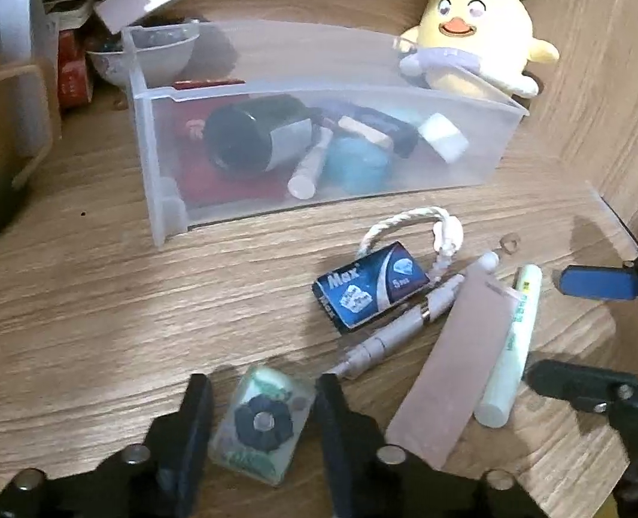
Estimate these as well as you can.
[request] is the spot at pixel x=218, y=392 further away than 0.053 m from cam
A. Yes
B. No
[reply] A
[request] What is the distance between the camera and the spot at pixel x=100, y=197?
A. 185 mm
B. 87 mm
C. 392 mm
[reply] A
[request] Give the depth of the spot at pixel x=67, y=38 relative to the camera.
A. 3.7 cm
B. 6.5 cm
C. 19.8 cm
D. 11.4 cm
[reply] C
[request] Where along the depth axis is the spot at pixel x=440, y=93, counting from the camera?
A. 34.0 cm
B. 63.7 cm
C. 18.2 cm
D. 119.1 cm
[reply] C
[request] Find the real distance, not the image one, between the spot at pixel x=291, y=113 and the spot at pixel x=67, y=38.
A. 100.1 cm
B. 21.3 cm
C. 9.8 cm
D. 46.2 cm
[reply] B
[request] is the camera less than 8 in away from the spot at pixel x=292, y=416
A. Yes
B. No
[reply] A
